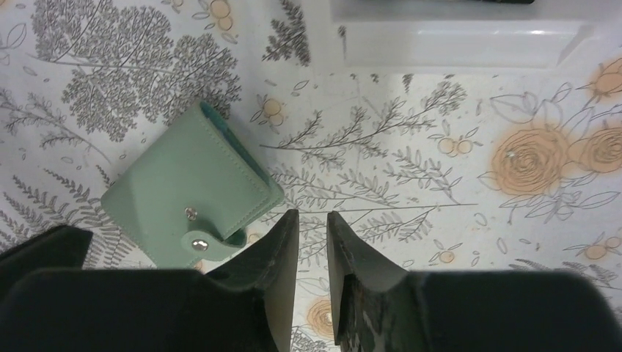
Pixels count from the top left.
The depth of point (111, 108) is 0.202 m.
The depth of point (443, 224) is 0.203 m.
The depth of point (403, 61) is 0.140 m.
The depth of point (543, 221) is 0.194 m.
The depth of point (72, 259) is 0.151 m.
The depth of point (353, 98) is 0.182 m.
